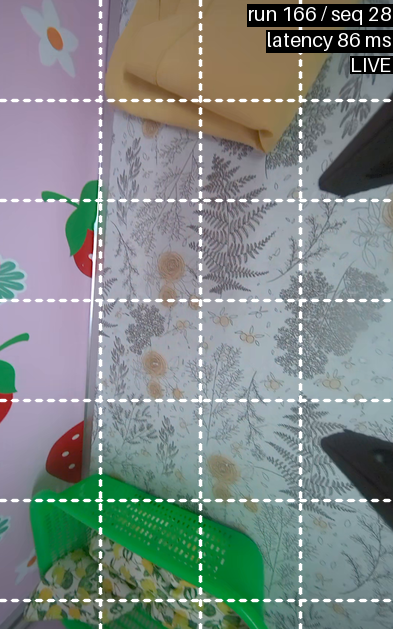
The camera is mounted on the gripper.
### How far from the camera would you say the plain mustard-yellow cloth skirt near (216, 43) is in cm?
23.6 cm.

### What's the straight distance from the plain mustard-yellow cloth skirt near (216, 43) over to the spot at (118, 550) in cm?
69.3 cm.

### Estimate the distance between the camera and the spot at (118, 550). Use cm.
41.3 cm.

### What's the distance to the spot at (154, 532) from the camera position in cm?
33.9 cm.

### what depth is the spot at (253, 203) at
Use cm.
27.5 cm.

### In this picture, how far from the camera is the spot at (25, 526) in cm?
44.8 cm.

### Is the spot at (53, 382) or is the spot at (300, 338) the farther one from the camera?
The spot at (53, 382).

